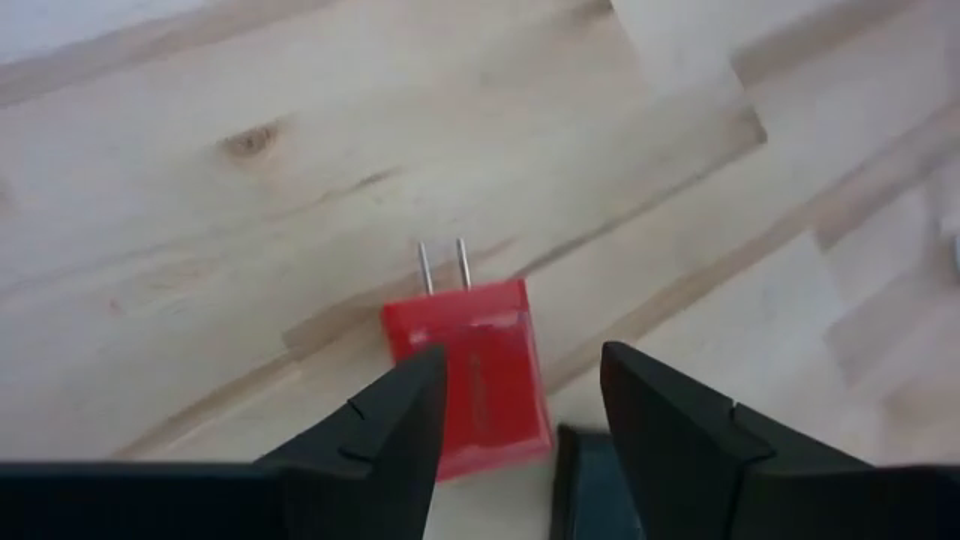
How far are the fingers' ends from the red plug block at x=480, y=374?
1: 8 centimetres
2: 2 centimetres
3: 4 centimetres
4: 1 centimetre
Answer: 3
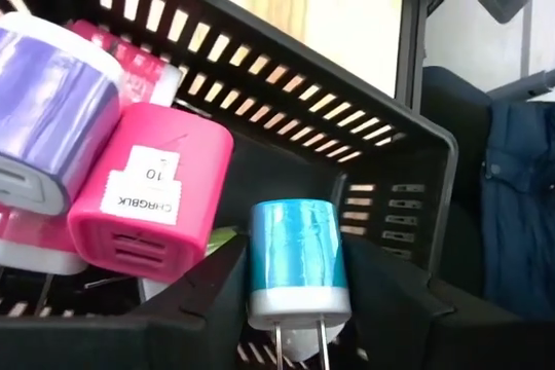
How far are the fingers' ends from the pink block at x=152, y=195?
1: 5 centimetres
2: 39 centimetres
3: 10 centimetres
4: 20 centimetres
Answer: 1
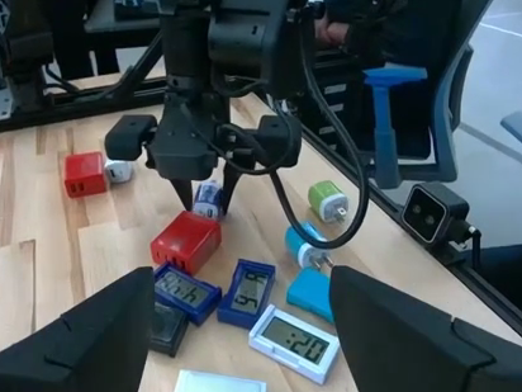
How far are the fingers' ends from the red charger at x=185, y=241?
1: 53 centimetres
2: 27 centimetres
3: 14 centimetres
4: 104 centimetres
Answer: 2
